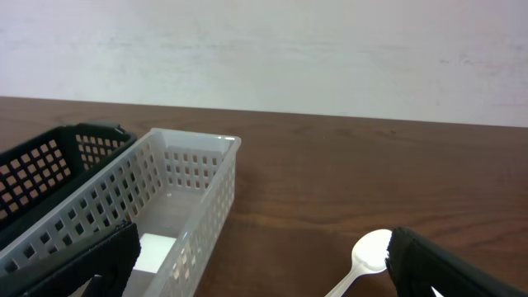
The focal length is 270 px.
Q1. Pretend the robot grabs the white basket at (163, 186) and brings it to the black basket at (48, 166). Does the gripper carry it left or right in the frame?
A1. Left.

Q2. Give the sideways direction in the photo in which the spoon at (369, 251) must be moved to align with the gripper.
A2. Left.

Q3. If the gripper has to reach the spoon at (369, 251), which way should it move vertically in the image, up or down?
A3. Down.

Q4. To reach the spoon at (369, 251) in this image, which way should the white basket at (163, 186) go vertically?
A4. Down.

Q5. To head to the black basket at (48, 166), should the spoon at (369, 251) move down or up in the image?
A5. Up.

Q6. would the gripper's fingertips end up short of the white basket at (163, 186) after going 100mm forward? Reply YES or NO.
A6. YES.

